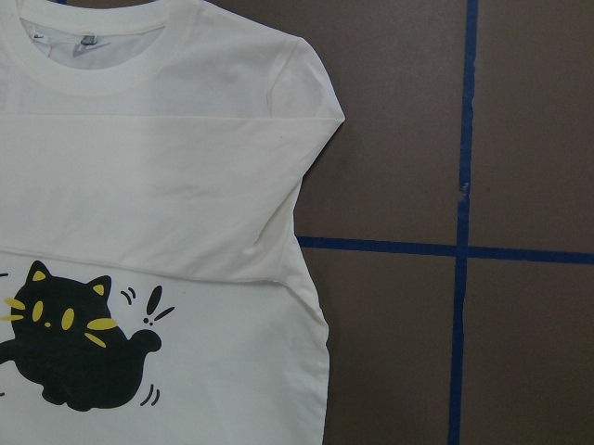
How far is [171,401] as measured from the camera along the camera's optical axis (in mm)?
386

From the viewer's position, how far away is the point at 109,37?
41.7cm

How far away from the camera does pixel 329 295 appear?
386 mm

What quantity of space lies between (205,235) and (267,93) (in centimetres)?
14.5

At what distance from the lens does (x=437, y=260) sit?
1.252 feet

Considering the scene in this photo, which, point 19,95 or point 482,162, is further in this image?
point 19,95

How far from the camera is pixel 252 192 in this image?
0.390 m

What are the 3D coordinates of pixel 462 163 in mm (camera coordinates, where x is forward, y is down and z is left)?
(387, -52, -148)

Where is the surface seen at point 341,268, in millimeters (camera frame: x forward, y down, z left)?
(387, 43, -39)

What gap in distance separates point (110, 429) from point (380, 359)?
25.1 cm

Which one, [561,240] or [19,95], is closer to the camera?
[561,240]

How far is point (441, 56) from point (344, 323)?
0.260m

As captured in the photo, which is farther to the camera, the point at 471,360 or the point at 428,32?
the point at 428,32

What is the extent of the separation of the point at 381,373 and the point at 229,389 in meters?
0.136

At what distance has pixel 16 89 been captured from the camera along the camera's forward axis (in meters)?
0.420

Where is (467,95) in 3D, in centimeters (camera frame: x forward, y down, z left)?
(39.1, -11.5, -15.4)

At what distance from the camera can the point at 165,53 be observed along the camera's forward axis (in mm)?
412

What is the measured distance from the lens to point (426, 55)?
39.6cm

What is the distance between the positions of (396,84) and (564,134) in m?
0.156

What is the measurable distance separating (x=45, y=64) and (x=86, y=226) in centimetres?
16.8

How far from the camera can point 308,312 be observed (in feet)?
1.250
